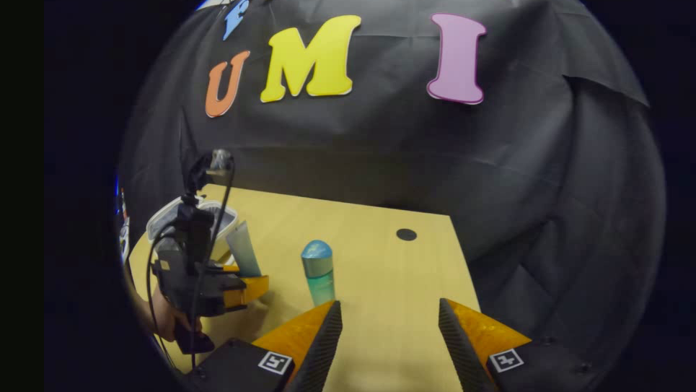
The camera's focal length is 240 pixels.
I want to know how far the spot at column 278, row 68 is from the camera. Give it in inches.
about 26.5 inches
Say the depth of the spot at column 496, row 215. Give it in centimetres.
about 68.0 centimetres
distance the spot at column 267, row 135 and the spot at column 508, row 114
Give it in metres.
about 0.778 metres
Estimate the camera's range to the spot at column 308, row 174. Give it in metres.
about 0.792 metres
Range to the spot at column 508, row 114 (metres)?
about 0.558 metres
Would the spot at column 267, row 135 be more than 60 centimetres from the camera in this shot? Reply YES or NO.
YES
